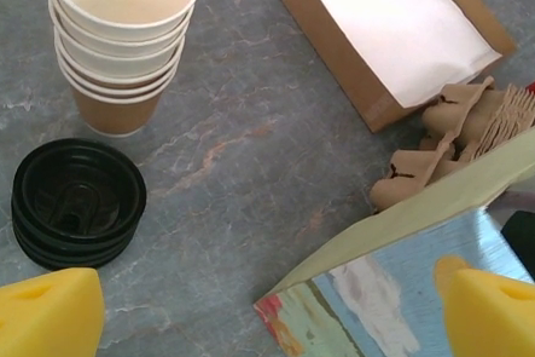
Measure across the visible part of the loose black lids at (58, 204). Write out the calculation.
Actual size ~ 8.8 cm
Opposite edges: (11, 204), (146, 204)
Apparent size = 146 - 11 = 135 px
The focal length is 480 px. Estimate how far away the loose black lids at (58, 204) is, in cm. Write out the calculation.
Depth = focal length * actual size / apparent size = 480 * 8.8 / 135 = 31.3 cm
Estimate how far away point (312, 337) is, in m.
0.318
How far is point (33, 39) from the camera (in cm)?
43.7
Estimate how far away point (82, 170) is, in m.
0.356
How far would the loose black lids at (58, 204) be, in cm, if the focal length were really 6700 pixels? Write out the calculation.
Depth = focal length * actual size / apparent size = 6700 * 8.8 / 135 = 436.7 cm
